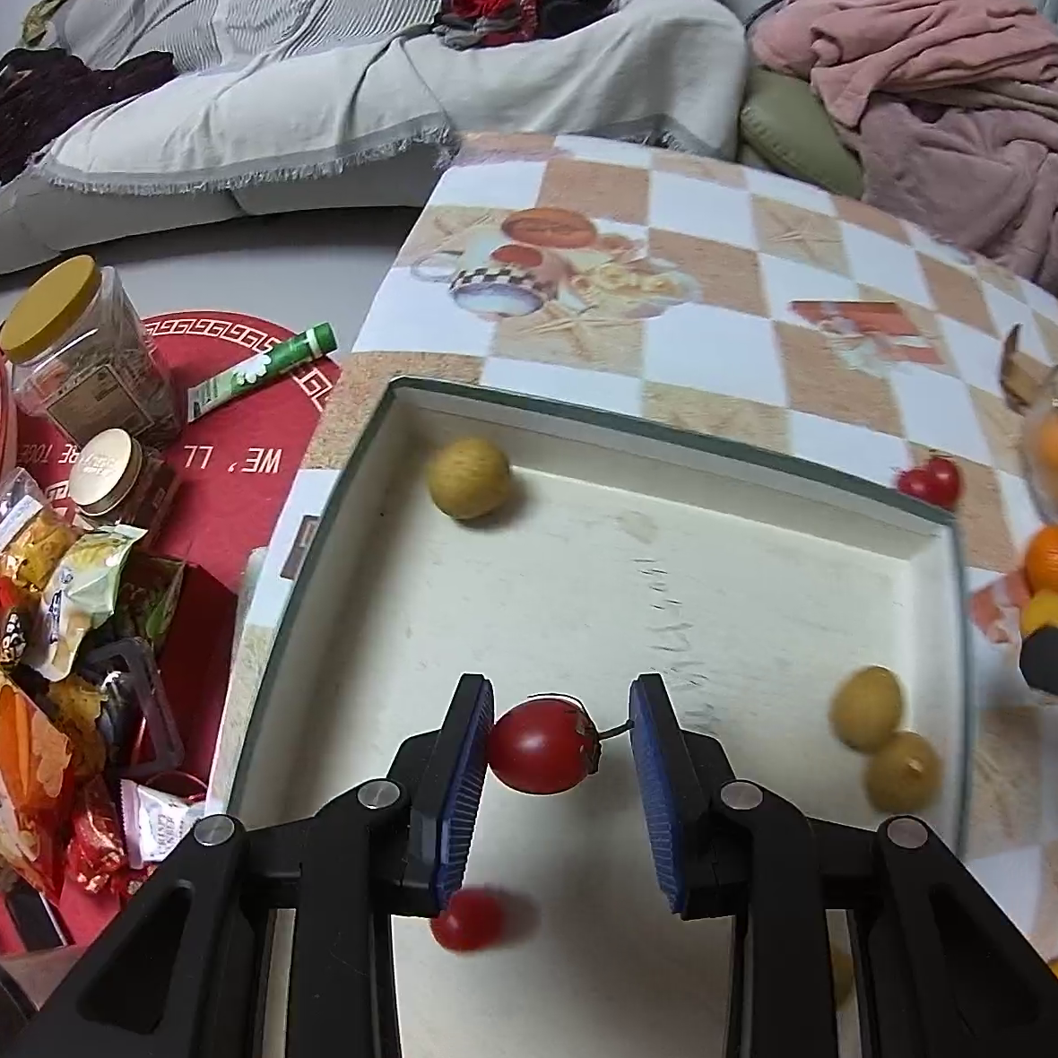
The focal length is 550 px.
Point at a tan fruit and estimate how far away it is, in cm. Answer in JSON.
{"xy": [469, 477], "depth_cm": 16.9}
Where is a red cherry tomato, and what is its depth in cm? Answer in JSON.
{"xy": [539, 745], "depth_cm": 10.6}
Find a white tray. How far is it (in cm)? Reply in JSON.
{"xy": [646, 438], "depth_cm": 17.3}
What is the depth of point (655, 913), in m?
0.136
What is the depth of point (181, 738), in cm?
26.3
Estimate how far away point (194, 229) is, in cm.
109.4
